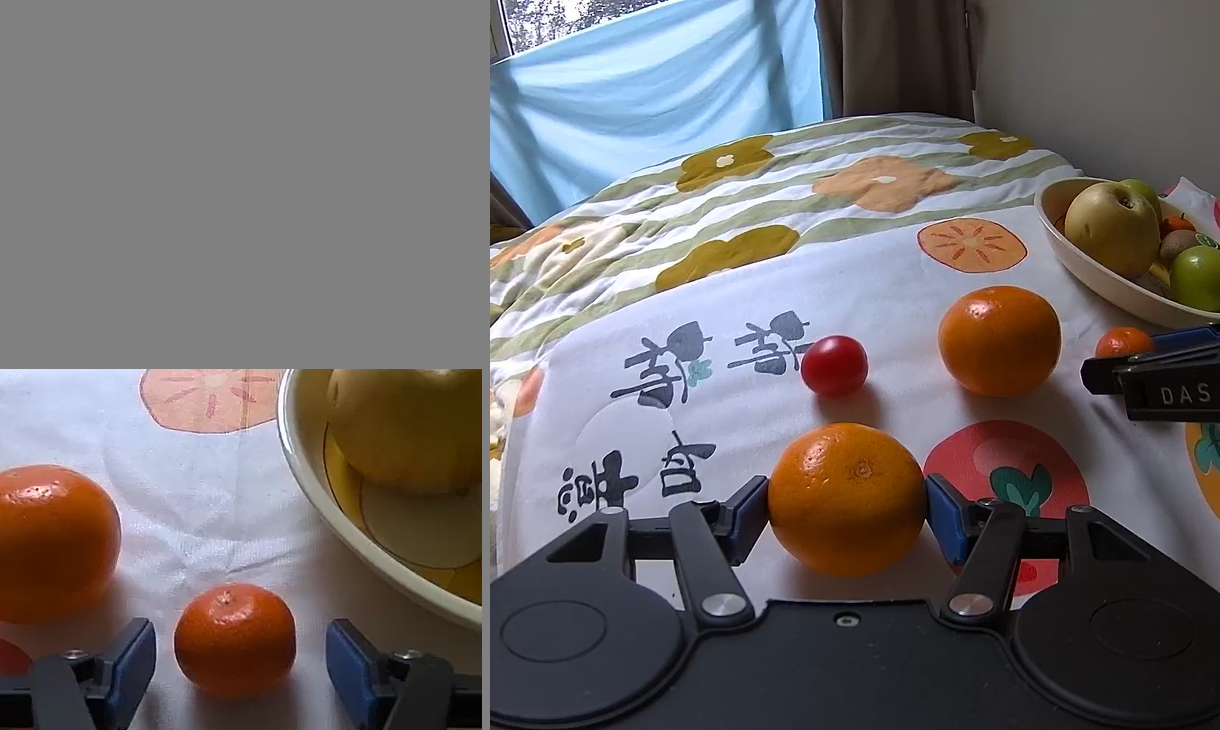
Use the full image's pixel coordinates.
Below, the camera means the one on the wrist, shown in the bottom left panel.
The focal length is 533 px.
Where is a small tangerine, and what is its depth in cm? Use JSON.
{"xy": [235, 641], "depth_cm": 13.4}
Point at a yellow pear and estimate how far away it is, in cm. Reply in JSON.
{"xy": [419, 397], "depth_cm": 16.8}
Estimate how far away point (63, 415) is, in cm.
25.8
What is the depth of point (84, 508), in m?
0.16
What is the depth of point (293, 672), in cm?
16.5
